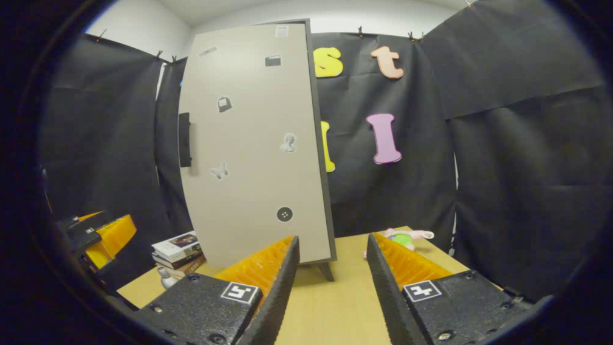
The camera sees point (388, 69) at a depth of 100.2 centimetres.
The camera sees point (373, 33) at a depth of 101.5 centimetres.
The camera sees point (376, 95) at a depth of 103.9 centimetres.
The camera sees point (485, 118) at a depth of 64.9 centimetres.
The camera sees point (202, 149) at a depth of 49.5 centimetres.
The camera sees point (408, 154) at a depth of 103.0 centimetres.
